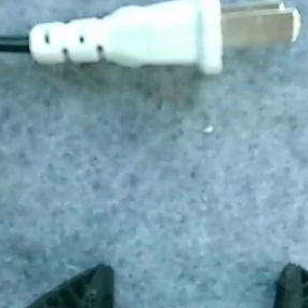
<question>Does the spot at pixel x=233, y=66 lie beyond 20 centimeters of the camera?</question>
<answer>No</answer>
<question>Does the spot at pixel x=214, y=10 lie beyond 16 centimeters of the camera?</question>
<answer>No</answer>
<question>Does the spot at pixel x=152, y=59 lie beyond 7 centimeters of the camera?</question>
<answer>Yes</answer>
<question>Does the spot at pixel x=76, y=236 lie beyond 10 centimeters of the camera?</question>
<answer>Yes</answer>
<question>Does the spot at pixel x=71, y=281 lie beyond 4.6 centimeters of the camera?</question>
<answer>Yes</answer>
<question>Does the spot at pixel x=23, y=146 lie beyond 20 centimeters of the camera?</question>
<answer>No</answer>
